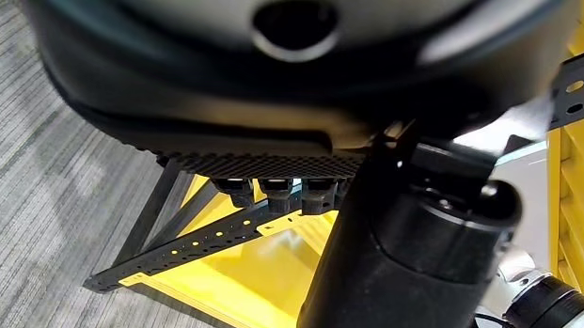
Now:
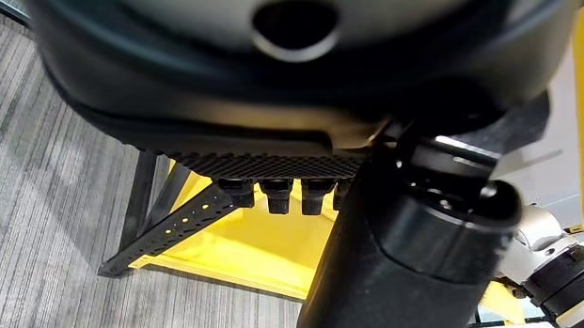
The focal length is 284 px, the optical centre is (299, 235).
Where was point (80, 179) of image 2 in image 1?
[94, 192]
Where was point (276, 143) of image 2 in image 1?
on the gripper
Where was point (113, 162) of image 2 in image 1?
[130, 184]
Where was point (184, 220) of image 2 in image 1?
[195, 243]
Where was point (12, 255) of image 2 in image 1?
[5, 248]
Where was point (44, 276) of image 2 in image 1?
[29, 276]
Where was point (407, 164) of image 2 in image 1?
on the gripper
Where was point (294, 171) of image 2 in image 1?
on the gripper
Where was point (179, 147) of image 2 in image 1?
on the gripper
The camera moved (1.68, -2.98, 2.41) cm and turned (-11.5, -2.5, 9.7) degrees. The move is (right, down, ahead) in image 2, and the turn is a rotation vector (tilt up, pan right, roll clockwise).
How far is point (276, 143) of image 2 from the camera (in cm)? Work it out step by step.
In image 1: it moves with the camera, so can't triangulate
Depth by eye ≈ 6.5 cm
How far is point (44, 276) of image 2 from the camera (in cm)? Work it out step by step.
In image 1: (29, 276)
Lens distortion: small
Without the rotation = (29, 276) rotated by (11.5, 2.5, -9.7) degrees = (63, 260)
Disparity in x = 63 - 44 = 19 px
Pixels from centre = 63 - 299 = -236 px
Depth = (focal length · move right - pixels from centre · move ahead) / disparity = (284 · 1.68 - (-236) · 2.41) / 19 = (477.12 - (-568.76)) / 19 = 1045.88 / 19 = 55.0 cm
